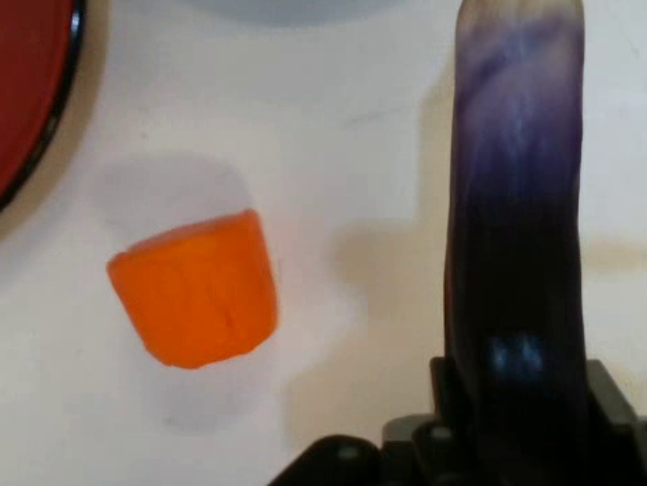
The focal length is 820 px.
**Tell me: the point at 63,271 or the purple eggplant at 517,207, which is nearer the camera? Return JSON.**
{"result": "purple eggplant at 517,207"}

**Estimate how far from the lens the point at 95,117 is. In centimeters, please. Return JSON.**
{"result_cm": 35.9}

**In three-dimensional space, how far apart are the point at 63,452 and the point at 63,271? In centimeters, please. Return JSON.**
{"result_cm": 8.2}

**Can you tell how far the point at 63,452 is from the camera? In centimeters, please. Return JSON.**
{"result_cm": 37.7}

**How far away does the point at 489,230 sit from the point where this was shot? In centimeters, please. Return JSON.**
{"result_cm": 15.5}

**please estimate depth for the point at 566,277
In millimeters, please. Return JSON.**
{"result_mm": 155}

